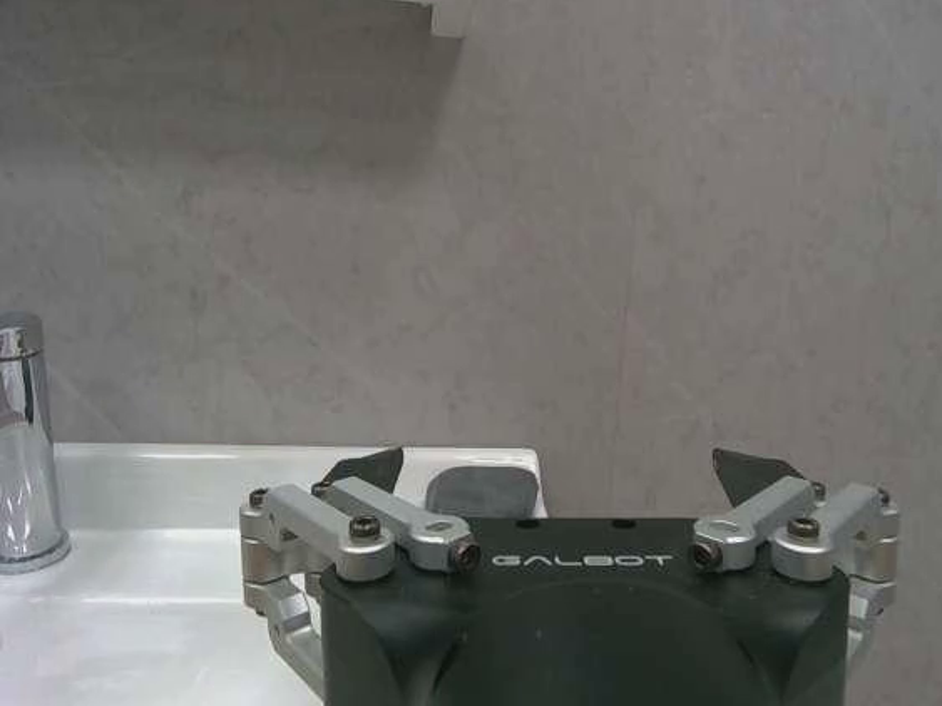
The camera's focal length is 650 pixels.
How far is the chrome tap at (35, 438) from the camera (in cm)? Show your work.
True size ≈ 19.0 cm
Endpoints: (35, 317), (35, 569)
Size in the image = 569 - 317 = 252 px
Depth = focal length * true size / size in the image = 650 * 19.0 / 252 = 49.0 cm
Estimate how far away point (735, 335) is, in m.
0.62
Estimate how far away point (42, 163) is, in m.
0.51
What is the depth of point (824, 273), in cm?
62.0
